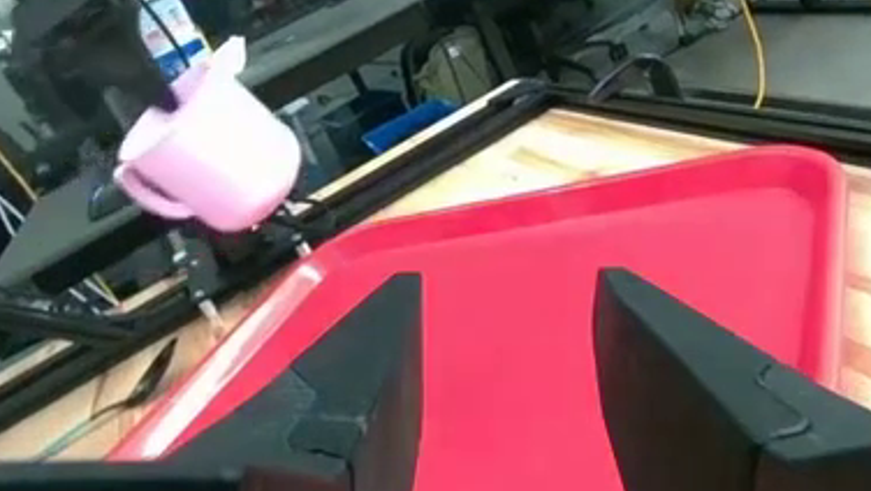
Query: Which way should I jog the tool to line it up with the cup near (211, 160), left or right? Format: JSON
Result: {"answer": "left"}
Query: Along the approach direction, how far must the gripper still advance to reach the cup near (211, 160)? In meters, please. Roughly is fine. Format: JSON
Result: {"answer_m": 0.33}
